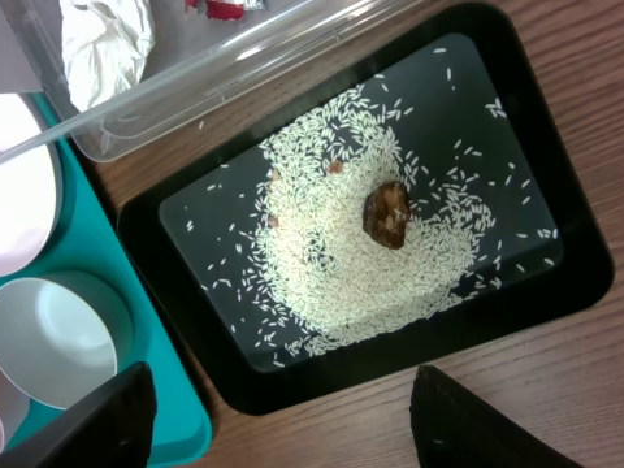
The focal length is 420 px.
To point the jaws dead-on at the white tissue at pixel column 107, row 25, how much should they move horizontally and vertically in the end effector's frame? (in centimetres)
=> In the gripper's frame, pointing the fingers straight at the white tissue at pixel column 107, row 25 calls for a shift of 10.5 centimetres to the left and 8.0 centimetres up.
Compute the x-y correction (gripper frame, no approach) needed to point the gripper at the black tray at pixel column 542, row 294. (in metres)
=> The alignment correction needed for the black tray at pixel column 542, row 294 in the gripper's own frame is 0.168 metres to the right and 0.078 metres down.
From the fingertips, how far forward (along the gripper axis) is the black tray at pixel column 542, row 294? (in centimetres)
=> Estimated 15.9 centimetres.
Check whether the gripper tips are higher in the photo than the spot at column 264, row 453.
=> Yes.
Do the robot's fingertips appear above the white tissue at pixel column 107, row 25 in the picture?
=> No.
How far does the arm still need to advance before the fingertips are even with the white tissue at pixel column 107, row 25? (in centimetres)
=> Approximately 20.7 centimetres.
